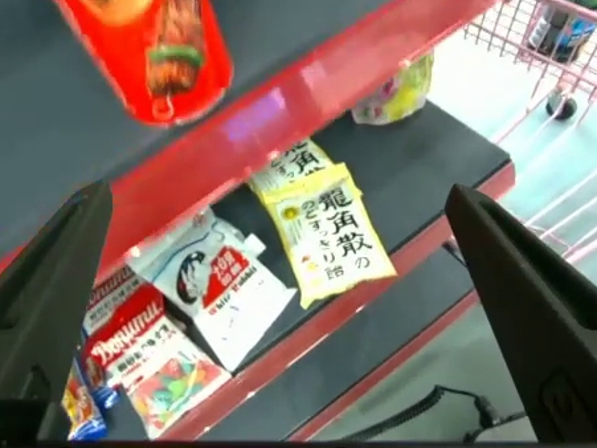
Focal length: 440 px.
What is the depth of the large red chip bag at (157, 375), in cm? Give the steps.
Actual span ≈ 15.9 cm
Endpoints: (110, 319), (187, 410)
Apparent span = √((187 − 110)² + (410 − 319)²) = 119 px
Depth = focal length × actual span ÷ apparent span = 440 × 15.9 ÷ 119 = 58.8 cm
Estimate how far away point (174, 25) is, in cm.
18.7
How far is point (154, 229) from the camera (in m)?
0.239
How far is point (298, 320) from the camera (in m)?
0.588
